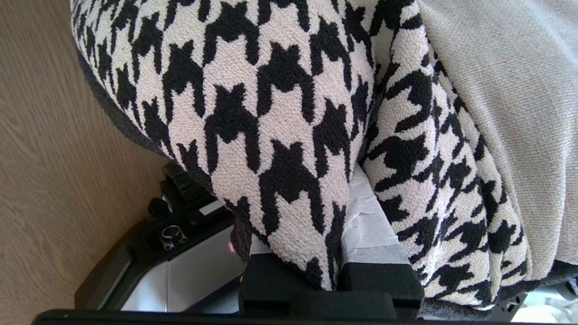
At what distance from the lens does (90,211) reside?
1.622 ft

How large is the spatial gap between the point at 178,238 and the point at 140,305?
7.6 cm

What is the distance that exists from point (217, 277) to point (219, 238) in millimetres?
65

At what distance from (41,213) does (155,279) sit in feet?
0.981

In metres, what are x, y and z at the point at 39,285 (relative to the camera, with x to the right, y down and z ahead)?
(-0.406, 0.191, 0.476)

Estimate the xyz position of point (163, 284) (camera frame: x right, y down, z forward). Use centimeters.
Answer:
(-13.3, 12.3, 30.9)

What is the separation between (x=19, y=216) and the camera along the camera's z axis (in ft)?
1.456

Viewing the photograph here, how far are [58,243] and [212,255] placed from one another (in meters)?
0.317

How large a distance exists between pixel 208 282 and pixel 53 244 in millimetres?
304

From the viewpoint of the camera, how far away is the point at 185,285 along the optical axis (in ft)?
1.089

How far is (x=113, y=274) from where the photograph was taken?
0.312 m

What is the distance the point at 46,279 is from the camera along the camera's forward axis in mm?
478

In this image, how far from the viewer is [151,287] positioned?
0.988 ft

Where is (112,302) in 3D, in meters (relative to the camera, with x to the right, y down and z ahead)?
(-0.181, 0.137, 0.299)

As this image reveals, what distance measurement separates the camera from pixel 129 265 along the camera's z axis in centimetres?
30.0

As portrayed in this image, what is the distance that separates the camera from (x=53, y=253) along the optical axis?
47.4 cm

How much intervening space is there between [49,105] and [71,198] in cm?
14.9

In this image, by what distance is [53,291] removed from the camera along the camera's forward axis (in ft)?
1.597
